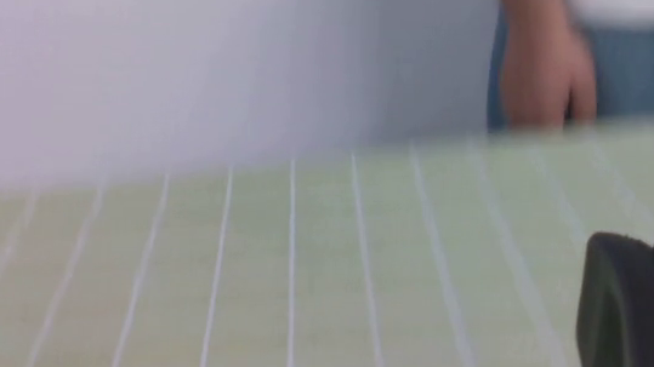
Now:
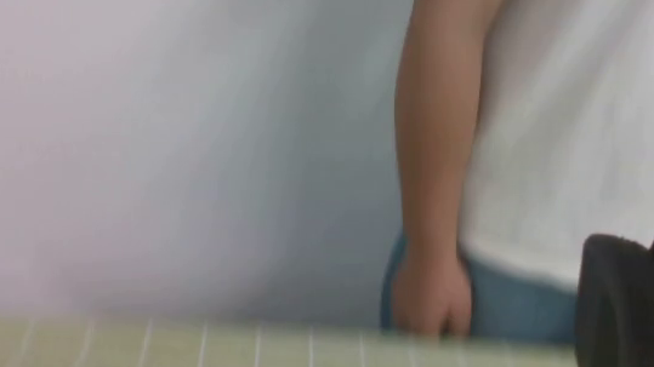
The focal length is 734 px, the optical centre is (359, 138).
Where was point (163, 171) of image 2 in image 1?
[217, 36]
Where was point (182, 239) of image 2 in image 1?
[254, 111]
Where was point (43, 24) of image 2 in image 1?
out of view
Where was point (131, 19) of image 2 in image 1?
out of view
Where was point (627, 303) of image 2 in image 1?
on the gripper
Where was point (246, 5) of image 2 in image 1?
out of view
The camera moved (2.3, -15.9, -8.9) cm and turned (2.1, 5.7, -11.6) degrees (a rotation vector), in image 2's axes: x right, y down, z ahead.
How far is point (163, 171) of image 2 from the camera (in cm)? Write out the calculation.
Same point in image 1: (217, 36)
Lens distortion: small
Without the rotation = (217, 36) rotated by (-2.1, -5.7, 11.6) degrees = (162, 27)
Parallax in y = 27 − 171 = -144 px
Pixels from centre = 27 − 138 = -111 px
Depth = (focal length × move down − pixels from centre × move ahead) / parallax = (734 × (-15.9) − (-111) × (-8.9)) / (-144) = (-11670.6 − 987.9) / (-144) = -12658.5 / (-144) = 87.9 cm
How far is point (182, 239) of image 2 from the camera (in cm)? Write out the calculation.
Same point in image 1: (254, 111)
Lens distortion: small
Without the rotation = (254, 111) rotated by (-2.1, -5.7, 11.6) degrees = (184, 109)
Parallax in y = 109 − 239 = -130 px
Pixels from centre = 109 − 138 = -29 px
Depth = (focal length × move down − pixels from centre × move ahead) / parallax = (734 × (-15.9) − (-29) × (-8.9)) / (-130) = (-11670.6 − 258.1) / (-130) = -11928.7 / (-130) = 91.8 cm
